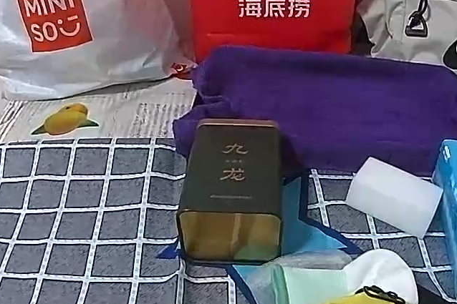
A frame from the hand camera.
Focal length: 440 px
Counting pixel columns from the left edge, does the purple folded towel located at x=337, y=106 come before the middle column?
no
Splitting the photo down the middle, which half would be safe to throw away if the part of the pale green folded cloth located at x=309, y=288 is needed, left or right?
left
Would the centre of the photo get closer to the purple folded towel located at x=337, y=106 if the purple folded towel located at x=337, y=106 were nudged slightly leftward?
yes
